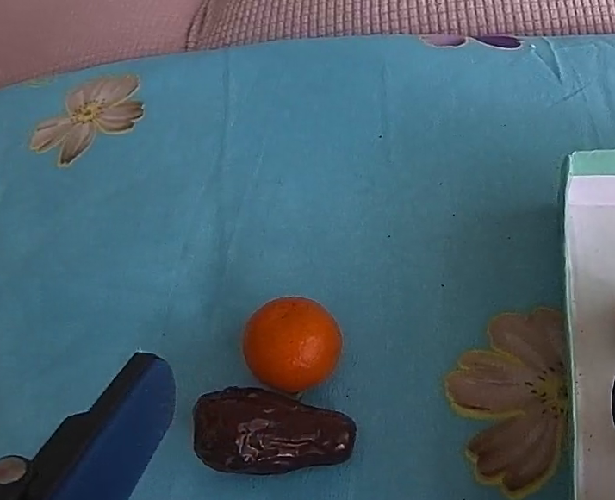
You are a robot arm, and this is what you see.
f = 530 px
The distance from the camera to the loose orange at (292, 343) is 18.2 cm.
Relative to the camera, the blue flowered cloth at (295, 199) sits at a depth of 24.6 cm.
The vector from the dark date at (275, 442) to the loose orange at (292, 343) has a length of 3.5 cm.
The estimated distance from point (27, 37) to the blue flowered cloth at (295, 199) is 39.4 cm.
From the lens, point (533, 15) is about 31.5 cm away.
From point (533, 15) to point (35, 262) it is 35.1 cm.
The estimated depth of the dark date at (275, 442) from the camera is 16.5 cm.
